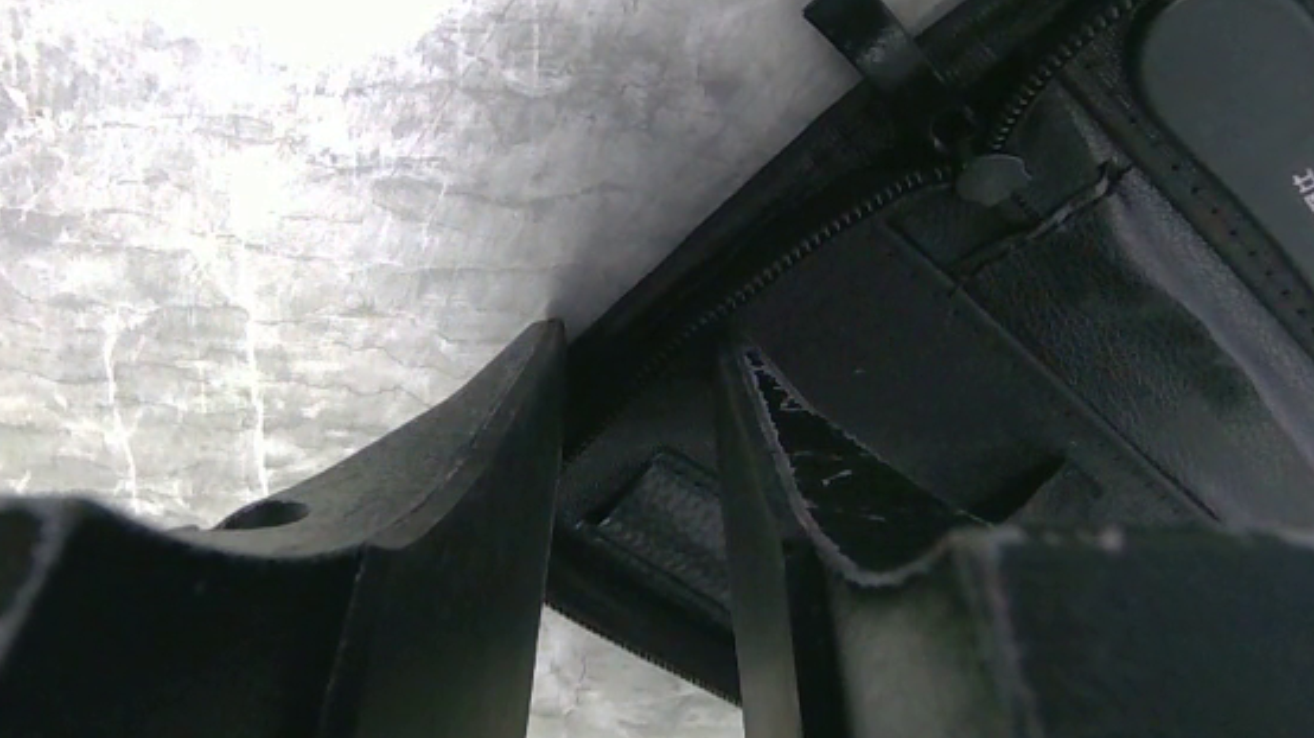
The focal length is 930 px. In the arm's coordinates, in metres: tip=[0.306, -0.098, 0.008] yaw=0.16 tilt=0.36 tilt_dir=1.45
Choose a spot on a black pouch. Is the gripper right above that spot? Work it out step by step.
Black pouch: pixel (1099, 266)
Going straight down, the gripper lands at: (645, 348)
Gap right in the picture ≈ 0.072 m
Gap up in the picture ≈ 0.013 m
Picture right, in the arm's axes = (cos(yaw), sin(yaw)) = (cos(0.16), sin(0.16)) = (0.987, 0.159)
Picture up, in the arm's axes = (-sin(yaw), cos(yaw)) = (-0.159, 0.987)
Move = gap right × picture right + gap up × picture up = 0.072 × (0.987, 0.159) + 0.013 × (-0.159, 0.987) = (0.069, 0.024) m
Goal = tip + move = (0.306, -0.098) + (0.069, 0.024) = (0.375, -0.074) m
Distance to move = √(0.069² + 0.024²) = 0.073 m
Lined up (within 0.02 m)? 0.073 ≥ 0.02, so no
